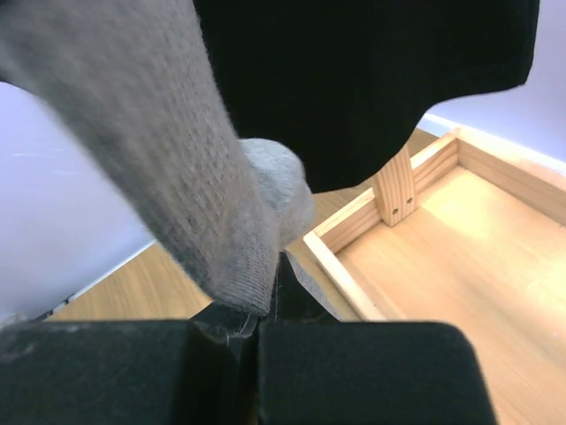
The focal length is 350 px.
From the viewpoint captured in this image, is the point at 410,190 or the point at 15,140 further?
the point at 15,140

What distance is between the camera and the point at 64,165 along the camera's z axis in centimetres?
50.2

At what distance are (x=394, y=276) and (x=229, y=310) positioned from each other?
0.344 m

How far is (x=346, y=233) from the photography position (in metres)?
0.426

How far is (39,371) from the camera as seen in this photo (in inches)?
1.22

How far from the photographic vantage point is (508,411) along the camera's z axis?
11.19 inches

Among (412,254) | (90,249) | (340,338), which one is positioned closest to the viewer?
(340,338)

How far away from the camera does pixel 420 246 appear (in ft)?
1.344

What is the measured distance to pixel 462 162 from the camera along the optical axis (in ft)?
1.502

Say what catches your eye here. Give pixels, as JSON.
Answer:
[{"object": "grey sock", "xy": [168, 142]}]

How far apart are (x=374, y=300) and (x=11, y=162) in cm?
50.8

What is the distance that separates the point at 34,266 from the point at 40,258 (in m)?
0.018

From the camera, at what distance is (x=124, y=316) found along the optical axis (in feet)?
1.636

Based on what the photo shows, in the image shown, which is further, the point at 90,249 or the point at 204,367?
the point at 90,249

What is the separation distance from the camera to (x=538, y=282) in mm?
339

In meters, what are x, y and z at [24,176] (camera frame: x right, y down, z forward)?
(-0.368, -0.053, 0.483)

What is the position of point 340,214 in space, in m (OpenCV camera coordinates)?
(0.066, 0.000, 0.417)

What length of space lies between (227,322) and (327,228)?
0.338 metres
